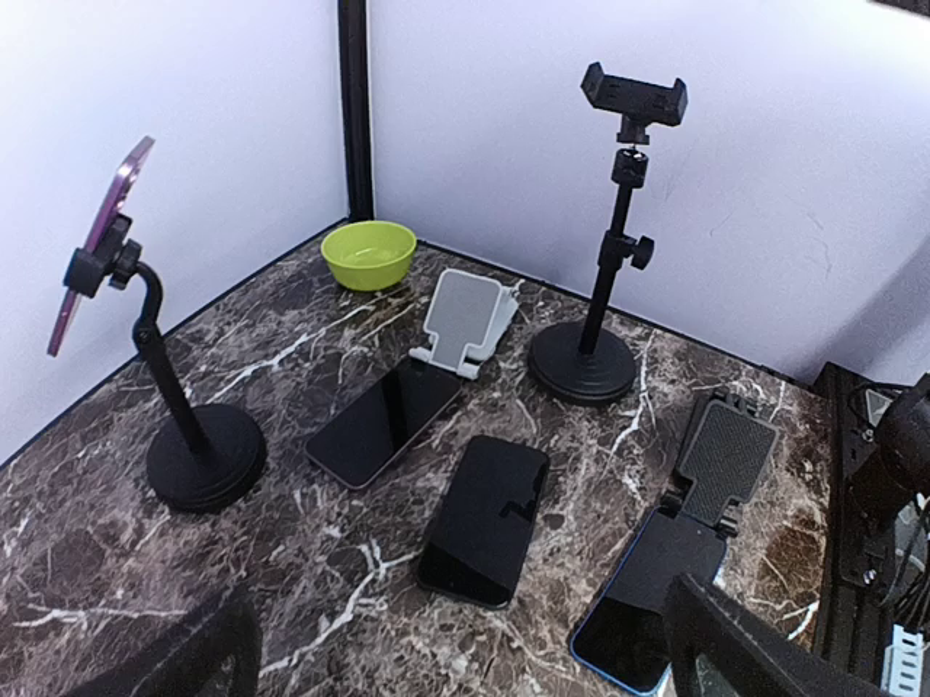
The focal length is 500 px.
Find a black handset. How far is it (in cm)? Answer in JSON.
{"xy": [475, 548], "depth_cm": 34.1}
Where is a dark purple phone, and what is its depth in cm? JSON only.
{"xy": [127, 173], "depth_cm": 21.3}
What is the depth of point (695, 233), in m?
0.534
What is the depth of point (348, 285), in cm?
56.8
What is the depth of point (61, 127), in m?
0.340
